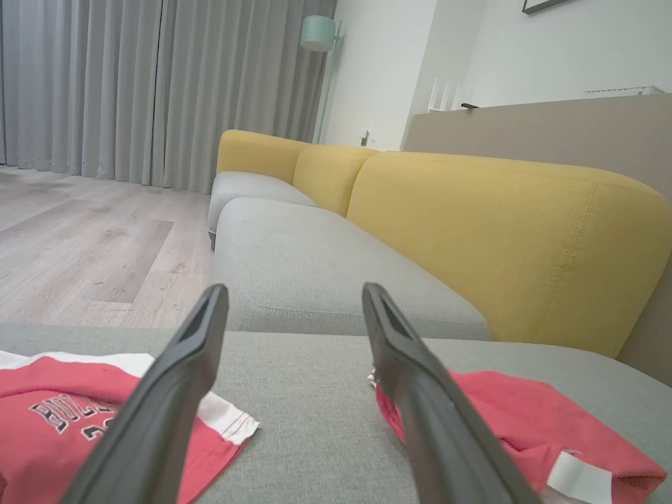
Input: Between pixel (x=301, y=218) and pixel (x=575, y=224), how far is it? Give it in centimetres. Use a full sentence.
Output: The vector from pixel (x=575, y=224) to pixel (x=301, y=218) has a length of 76.0 centimetres.
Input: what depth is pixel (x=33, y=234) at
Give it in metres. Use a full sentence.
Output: In camera coordinates, pixel (x=33, y=234) has a depth of 1.412 metres.
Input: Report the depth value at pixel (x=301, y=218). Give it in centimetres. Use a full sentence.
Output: Along the camera's viewing axis, pixel (x=301, y=218) is 119.6 centimetres out.
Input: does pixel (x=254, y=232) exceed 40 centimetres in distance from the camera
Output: Yep
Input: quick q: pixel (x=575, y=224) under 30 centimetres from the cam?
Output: Nope
